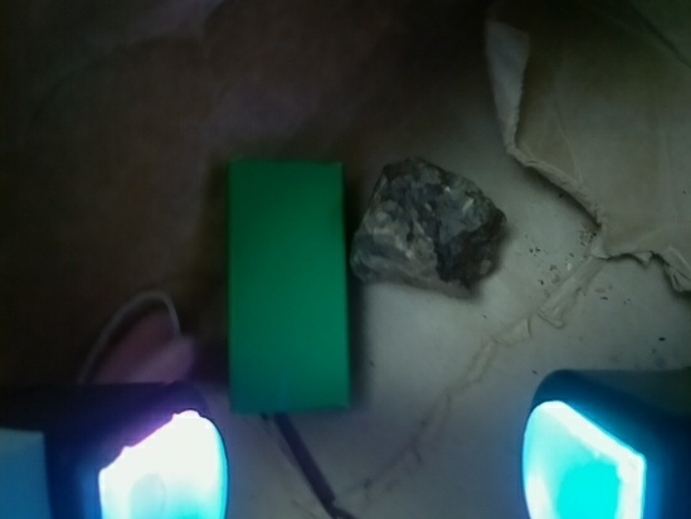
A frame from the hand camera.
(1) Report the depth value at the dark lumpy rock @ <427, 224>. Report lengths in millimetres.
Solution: 89
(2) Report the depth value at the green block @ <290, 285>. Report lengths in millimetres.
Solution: 99
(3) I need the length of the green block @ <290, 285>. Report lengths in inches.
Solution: 2.4
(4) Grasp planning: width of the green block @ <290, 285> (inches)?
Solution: 1.1
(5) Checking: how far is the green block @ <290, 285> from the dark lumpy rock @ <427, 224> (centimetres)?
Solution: 3.5
